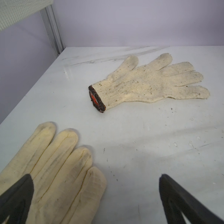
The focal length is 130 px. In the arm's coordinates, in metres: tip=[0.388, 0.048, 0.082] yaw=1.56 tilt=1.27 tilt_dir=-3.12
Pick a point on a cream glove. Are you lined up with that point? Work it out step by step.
Cream glove: at (47, 174)
Where the gripper would land if lowered vertically: (104, 202)
Error right in the picture: about -0.070 m
Error up in the picture: about 0.028 m
Picture right, in the arm's axes = (cos(yaw), sin(yaw)) = (cos(1.56), sin(1.56)) = (0.011, 1.000)
Picture up, in the arm's axes = (-sin(yaw), cos(yaw)) = (-1.000, 0.011)
Move = error right * picture right + error up * picture up = -0.070 * (0.011, 1.000) + 0.028 * (-1.000, 0.011) = (-0.029, -0.070) m
Goal = tip + move = (0.388, 0.048) + (-0.029, -0.070) = (0.359, -0.022) m
Distance to move = sqrt((-0.029)^2 + (-0.070)^2) = 0.076 m
Lined up (within 0.02 m)? 0.076 >= 0.02, so no
